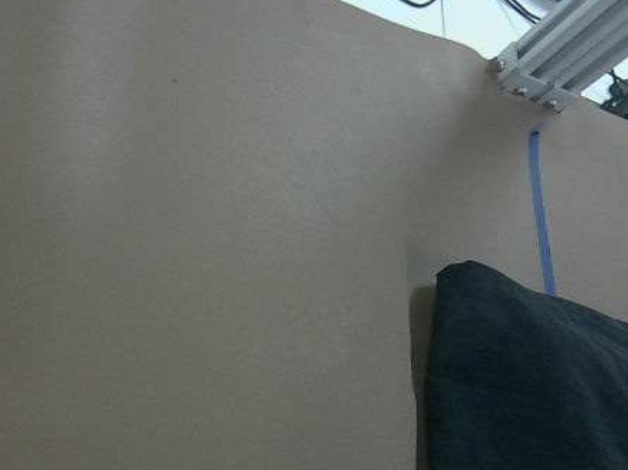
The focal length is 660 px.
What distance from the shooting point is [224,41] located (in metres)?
0.420

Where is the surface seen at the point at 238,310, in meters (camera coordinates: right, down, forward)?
(-0.040, 0.040, 0.349)

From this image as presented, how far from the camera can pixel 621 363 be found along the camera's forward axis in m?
0.451

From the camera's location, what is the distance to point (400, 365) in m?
0.381

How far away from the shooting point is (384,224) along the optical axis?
418 millimetres

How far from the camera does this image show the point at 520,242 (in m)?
0.468

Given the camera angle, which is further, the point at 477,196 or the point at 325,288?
the point at 477,196

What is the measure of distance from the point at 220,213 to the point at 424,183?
0.500 ft

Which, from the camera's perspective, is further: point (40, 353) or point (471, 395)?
point (471, 395)

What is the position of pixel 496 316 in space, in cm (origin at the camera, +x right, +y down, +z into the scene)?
(11.5, 5.1, 41.0)

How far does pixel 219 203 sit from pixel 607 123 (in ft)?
1.254

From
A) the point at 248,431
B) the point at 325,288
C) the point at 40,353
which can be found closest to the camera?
the point at 40,353

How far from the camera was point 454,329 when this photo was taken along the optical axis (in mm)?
402

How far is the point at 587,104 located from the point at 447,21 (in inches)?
7.97

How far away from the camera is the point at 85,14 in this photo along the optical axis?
38.1cm

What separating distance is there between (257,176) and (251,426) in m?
0.145

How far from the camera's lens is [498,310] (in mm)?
412

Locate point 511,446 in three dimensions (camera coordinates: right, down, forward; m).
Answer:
(0.115, 0.123, 0.377)

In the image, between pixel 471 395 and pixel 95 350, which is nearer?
pixel 95 350

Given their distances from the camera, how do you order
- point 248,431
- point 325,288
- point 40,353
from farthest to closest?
point 325,288, point 248,431, point 40,353

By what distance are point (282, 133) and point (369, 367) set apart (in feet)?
0.499

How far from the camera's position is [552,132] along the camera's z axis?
0.535m

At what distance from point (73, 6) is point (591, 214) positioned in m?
0.398
